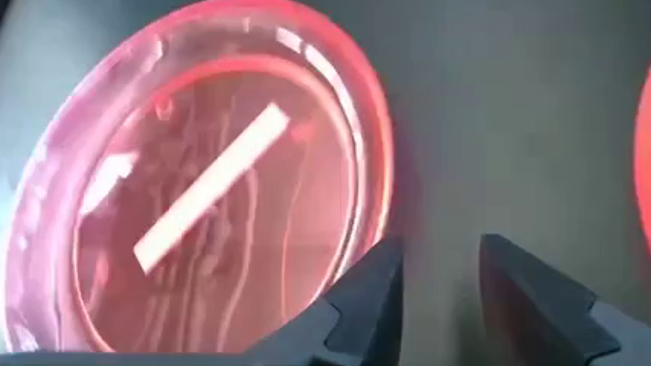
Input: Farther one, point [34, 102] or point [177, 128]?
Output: point [34, 102]
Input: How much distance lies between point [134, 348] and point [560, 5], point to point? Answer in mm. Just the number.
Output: 189
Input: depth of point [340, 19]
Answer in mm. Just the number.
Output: 197
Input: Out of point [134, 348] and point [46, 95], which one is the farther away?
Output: point [46, 95]
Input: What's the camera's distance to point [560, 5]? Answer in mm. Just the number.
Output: 156
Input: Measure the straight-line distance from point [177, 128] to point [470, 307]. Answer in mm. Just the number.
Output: 137
